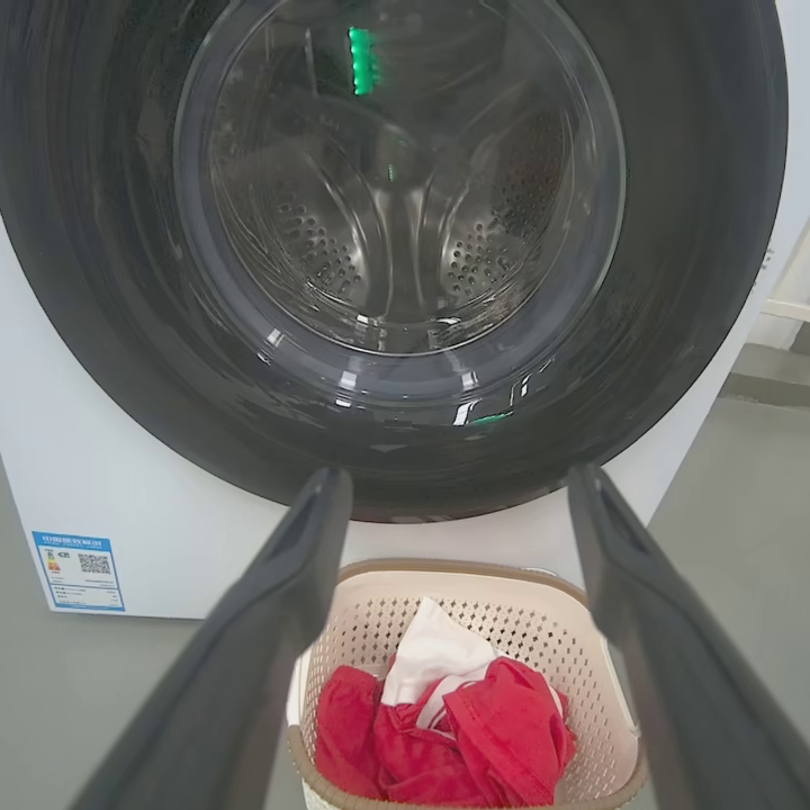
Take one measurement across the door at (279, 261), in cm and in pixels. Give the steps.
Actual size ≈ 48.8 cm
Opposite edges: (19, 261), (759, 261)
Apparent size = 759 − 19 = 740 px
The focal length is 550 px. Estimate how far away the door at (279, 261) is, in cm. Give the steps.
Distance from the camera = focal length × actual size ÷ apparent size = 550 × 48.8 ÷ 740 = 36.3 cm
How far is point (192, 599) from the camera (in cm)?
54.9
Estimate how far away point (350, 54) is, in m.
0.349
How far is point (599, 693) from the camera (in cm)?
54.3
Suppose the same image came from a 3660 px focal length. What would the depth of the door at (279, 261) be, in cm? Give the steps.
Distance from the camera = focal length × actual size ÷ apparent size = 3660 × 48.8 ÷ 740 = 241.4 cm
